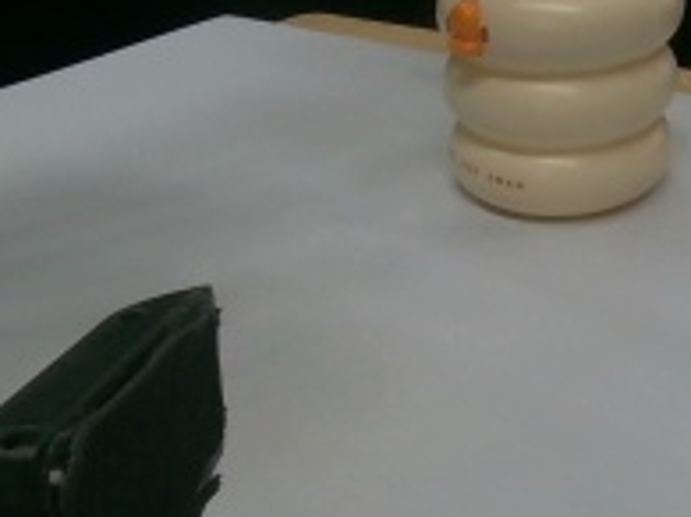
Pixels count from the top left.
**Relative to the camera, is the spot at pixel [239, 419] nearer than the spot at pixel [349, 270]?**
Yes.

**Is the spot at pixel [412, 246] less than 20 inches from the camera?**
Yes.

**what is distance between the spot at pixel [536, 292] and the spot at pixel [349, 270]
In inches, please. No need to be exact. Leave out the unit.**
3

**As seen in the photo, which lies farther from the camera: the spot at pixel [19, 168] or the spot at pixel [419, 249]?**
spot at pixel [19, 168]

**How far is the spot at pixel [19, 168] located from the spot at pixel [239, 419] in inches? No need to be exact. Leave out the unit.**
11

**If you measured straight from the spot at pixel [412, 246] to the spot at pixel [285, 175] with a ruler, what would you get in inches? No need to be exact. Leave out the unit.**
4

